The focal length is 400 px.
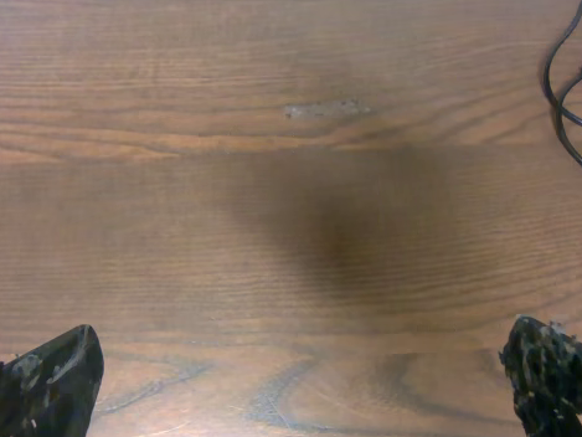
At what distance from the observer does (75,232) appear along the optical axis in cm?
34.0

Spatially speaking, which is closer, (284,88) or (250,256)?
(250,256)

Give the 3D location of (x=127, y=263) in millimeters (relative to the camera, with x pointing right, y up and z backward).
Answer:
(-135, -37, -331)

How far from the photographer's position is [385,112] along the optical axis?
1.271 ft

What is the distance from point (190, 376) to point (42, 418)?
238 millimetres

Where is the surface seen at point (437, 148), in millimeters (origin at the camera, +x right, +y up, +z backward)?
(136, 65, -374)

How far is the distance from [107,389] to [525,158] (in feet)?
1.33

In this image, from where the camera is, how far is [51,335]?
1.017ft

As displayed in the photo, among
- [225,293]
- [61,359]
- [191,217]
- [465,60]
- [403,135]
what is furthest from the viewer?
[465,60]

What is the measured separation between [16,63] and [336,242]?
0.36 m

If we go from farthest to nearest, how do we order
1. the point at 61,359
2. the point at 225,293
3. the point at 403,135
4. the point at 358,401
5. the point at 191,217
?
the point at 403,135 > the point at 191,217 > the point at 225,293 > the point at 358,401 > the point at 61,359

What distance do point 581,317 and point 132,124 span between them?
0.42 metres

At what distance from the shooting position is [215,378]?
0.988ft

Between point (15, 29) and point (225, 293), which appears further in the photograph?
point (15, 29)

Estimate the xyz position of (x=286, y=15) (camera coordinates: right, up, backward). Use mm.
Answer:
(-5, 218, -430)

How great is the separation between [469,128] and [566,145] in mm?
91

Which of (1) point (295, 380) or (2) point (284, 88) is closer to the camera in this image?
(1) point (295, 380)

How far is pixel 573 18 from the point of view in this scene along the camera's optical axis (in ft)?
1.43

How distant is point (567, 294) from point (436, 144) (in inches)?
6.59

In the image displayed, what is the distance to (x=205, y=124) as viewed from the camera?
38.0cm

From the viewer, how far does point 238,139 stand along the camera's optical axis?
374mm

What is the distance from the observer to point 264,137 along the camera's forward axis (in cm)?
37.5

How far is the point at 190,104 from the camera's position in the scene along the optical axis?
1.271 ft
